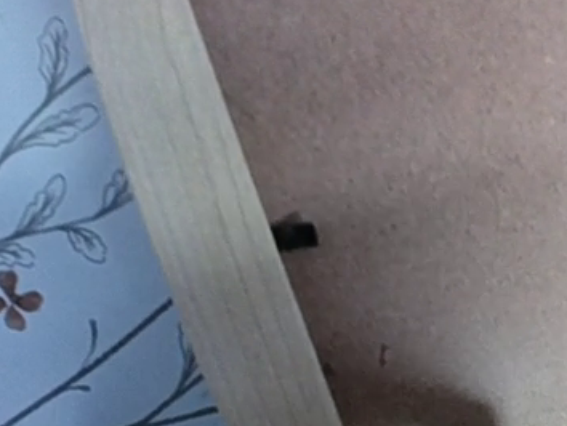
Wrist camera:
What depth does the camera see point (428, 311) at? Answer in a sentence. -> It's roughly 4.1 in from the lens.
I want to know how far point (34, 120) is from the camera. Tell me briefly. -> About 3.9 in from the camera.
For this image, determine the depth of point (172, 322). Tell me briefly. -> Roughly 4.2 in from the viewpoint.
Camera distance of point (255, 53)? Tell me briefly. -> 4.0 in.
Tell me which of point (338, 47) and point (108, 72) is more distant from the lens. Answer in a sentence. -> Point (338, 47) is farther.
